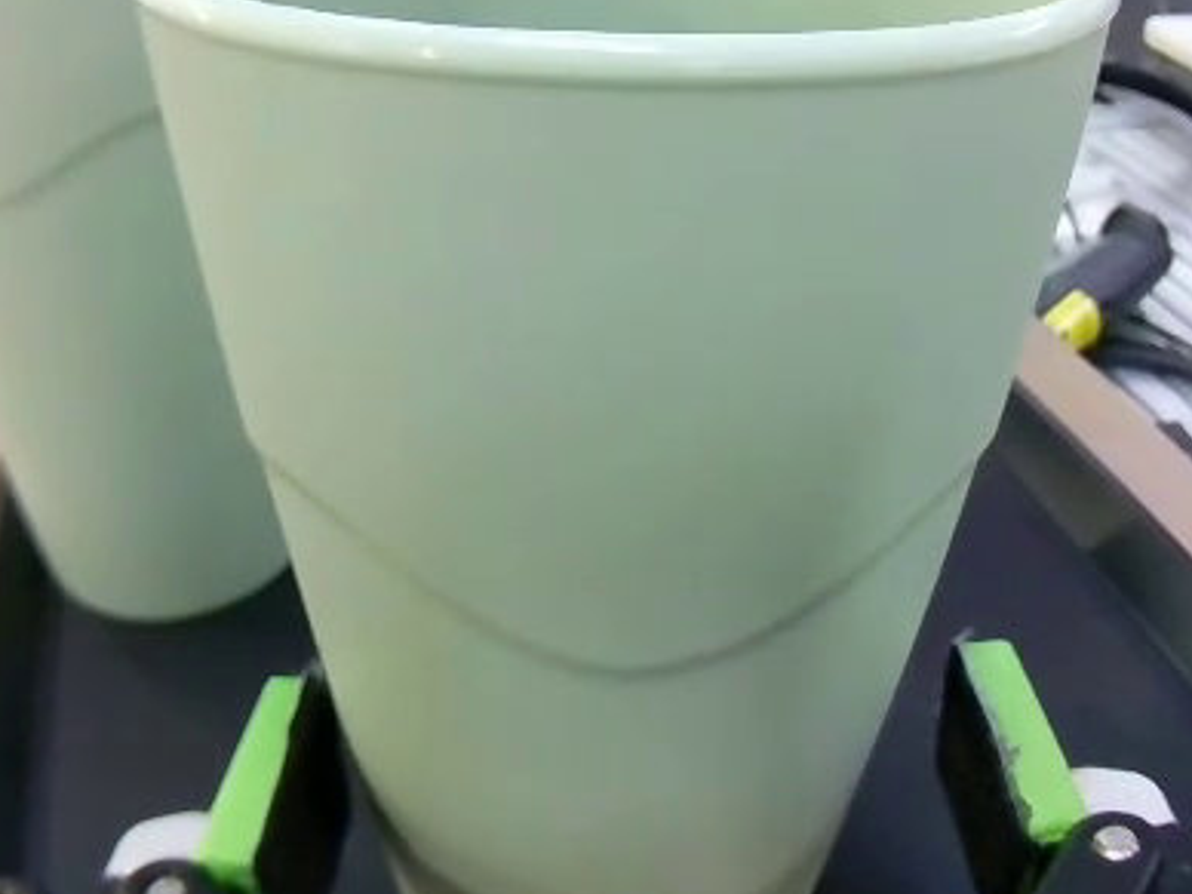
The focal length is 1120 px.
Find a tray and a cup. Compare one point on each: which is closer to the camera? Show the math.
Tray: at (96, 729), depth ≈ 20.6 cm
Cup: at (622, 179), depth ≈ 6.4 cm
Compare the depths: 6.4 < 20.6
Answer: cup
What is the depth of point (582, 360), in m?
0.072
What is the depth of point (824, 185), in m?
0.065
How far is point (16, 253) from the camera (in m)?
0.175
